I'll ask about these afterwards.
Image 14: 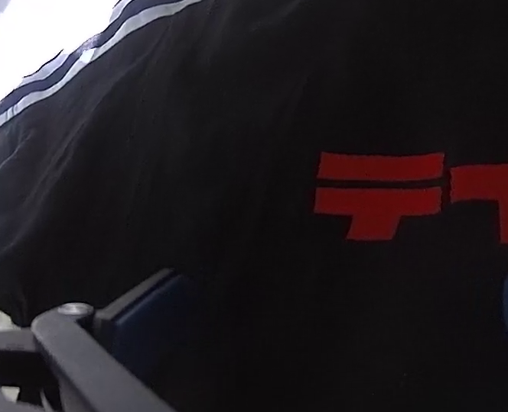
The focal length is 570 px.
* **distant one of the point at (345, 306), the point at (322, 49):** the point at (322, 49)
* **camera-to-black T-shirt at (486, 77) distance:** 0.180 m
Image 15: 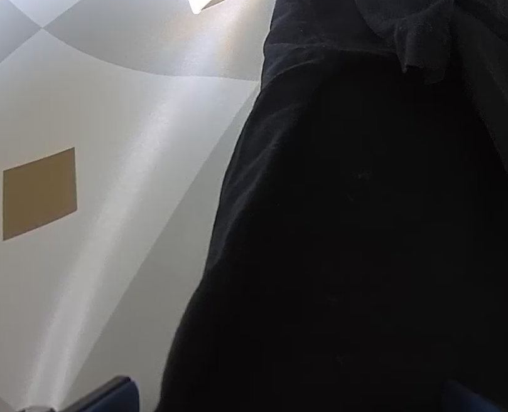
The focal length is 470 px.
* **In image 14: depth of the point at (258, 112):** 0.202 m
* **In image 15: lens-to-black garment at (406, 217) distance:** 0.156 m
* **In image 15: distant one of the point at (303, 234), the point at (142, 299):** the point at (142, 299)
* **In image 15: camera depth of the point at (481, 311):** 0.136 m
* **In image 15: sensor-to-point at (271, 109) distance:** 0.181 m
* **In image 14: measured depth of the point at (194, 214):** 0.196 m
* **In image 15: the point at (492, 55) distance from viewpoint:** 0.173 m
